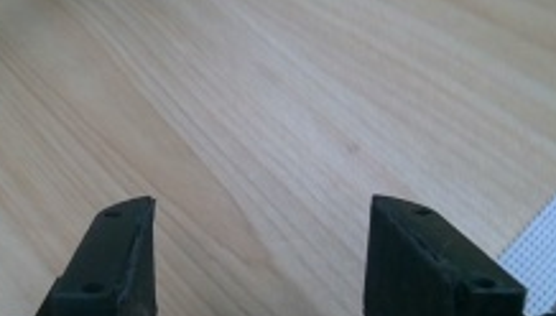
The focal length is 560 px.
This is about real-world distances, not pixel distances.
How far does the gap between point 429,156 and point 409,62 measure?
0.100ft

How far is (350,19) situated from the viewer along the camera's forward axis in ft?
0.548

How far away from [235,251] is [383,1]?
9.0cm

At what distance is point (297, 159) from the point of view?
0.465 ft

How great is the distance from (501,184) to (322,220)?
4.4 cm

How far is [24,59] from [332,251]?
103mm

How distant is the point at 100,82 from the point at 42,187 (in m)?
0.035

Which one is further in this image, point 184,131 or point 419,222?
point 184,131

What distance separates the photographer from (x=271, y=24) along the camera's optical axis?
16.5cm

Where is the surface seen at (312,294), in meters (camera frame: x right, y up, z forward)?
(0.007, -0.031, 0.123)

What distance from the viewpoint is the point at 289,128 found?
0.481 feet

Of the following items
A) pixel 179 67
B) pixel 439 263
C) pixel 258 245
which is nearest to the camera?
pixel 439 263

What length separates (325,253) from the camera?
12.9 centimetres

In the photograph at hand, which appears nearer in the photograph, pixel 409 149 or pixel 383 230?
pixel 383 230

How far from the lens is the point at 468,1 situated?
17.2 centimetres

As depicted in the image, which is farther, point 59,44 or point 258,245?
point 59,44

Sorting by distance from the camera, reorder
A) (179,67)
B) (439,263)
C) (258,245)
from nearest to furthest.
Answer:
(439,263) → (258,245) → (179,67)

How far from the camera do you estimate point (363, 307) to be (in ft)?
0.394

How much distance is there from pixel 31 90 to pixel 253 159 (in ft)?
0.216

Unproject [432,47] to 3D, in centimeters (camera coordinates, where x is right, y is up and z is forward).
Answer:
(4.2, 3.0, 16.2)

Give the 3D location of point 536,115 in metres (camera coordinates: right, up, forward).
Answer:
(0.066, 0.010, 0.151)

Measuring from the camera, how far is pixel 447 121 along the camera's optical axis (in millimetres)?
150

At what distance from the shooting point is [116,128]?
0.144 meters
